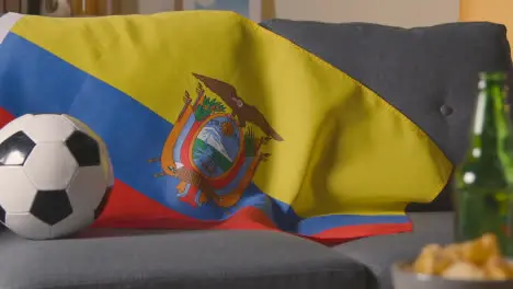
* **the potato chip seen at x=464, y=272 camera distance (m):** 1.16
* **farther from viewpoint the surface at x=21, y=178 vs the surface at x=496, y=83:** surface at x=21, y=178
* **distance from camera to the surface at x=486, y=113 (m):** 1.38
